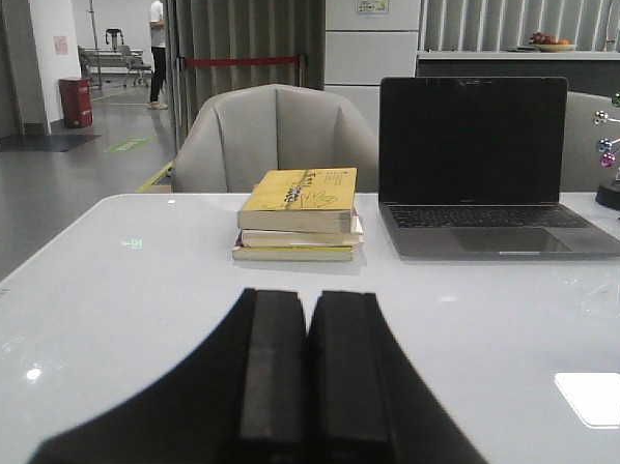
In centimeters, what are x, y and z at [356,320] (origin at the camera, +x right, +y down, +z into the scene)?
(0.9, 1.8, 10.2)

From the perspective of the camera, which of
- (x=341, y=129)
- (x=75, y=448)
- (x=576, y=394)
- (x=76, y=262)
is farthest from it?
(x=341, y=129)

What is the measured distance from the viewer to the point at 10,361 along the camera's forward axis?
45.1 centimetres

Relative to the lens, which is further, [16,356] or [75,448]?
[16,356]

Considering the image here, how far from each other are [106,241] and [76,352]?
10.20 inches

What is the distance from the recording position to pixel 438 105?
803mm

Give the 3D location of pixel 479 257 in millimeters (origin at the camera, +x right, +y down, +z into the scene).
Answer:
(215, 32, 650)

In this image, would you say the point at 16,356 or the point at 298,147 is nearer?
the point at 16,356

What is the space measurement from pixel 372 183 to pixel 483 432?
747 millimetres

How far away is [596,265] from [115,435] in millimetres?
682

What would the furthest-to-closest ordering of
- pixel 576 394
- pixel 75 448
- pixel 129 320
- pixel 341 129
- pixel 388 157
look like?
pixel 341 129
pixel 388 157
pixel 129 320
pixel 576 394
pixel 75 448

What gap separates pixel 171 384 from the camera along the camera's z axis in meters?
0.078

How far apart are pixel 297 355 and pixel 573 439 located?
358 mm

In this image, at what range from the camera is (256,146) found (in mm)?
1162

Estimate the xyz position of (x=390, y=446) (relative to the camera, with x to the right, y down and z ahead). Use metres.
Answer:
(0.011, 0.029, 0.070)

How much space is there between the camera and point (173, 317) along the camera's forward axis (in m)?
0.519

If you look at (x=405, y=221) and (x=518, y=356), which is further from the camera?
(x=405, y=221)

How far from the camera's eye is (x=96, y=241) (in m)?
0.695

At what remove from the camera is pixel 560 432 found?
37.7 centimetres

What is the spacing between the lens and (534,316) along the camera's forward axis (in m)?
0.523

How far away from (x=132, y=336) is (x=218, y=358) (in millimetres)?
437

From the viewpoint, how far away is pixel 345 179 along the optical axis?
0.748m

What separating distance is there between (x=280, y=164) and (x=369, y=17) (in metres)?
2.113
